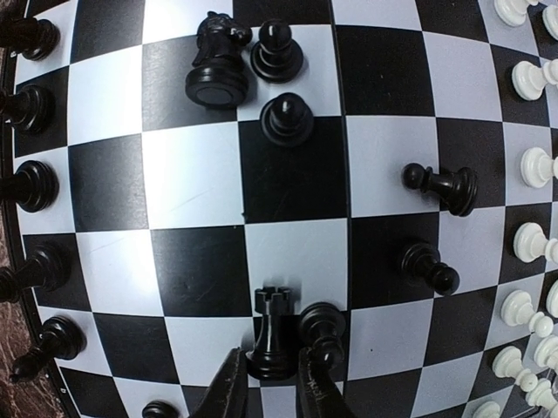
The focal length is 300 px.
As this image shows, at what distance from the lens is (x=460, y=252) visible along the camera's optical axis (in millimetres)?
91

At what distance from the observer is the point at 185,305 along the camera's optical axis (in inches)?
3.75

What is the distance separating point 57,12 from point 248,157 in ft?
0.34

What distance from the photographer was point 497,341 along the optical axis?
96mm

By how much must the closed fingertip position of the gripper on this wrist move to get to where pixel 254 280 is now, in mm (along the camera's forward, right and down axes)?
(0, -6, -29)

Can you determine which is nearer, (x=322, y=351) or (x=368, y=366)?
(x=322, y=351)

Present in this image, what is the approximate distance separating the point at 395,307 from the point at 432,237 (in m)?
0.03

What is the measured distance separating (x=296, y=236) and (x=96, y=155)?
0.07 metres

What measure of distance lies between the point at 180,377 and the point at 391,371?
82 millimetres

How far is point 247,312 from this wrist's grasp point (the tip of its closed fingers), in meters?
0.02

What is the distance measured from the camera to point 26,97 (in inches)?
3.02

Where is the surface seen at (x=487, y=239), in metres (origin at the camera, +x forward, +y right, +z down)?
(0.091, 0.080, 0.011)

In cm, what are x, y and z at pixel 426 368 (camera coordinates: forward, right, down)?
(9.8, 6.3, 6.4)

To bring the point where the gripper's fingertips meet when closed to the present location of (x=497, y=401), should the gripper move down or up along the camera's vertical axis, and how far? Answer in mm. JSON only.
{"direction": "down", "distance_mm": 47}

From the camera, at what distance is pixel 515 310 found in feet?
0.29

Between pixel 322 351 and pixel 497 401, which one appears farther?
pixel 497 401

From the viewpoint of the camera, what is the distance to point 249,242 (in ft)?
0.30

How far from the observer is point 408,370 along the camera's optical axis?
0.321 ft

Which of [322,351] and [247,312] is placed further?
[247,312]

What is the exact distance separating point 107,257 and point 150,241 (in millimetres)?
19

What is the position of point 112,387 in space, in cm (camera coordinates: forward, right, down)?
(10.2, -6.9, 7.8)

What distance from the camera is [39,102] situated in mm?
81

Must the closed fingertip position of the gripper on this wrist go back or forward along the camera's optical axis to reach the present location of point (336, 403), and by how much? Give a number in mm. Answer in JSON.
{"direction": "back", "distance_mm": 32}

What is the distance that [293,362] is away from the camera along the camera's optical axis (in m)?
0.09

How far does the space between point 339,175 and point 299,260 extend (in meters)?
0.03
